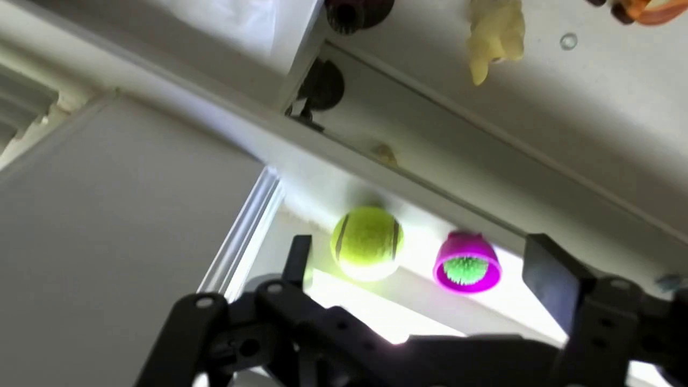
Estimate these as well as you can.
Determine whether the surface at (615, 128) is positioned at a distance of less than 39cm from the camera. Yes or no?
No
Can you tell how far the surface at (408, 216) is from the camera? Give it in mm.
The surface at (408, 216) sits about 352mm away.
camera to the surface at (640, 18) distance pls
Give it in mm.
Depth: 423mm.
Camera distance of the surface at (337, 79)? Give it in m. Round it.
That's 0.59m.
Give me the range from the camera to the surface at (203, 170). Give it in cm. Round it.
31cm or so.
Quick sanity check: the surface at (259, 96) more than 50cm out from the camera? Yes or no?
No
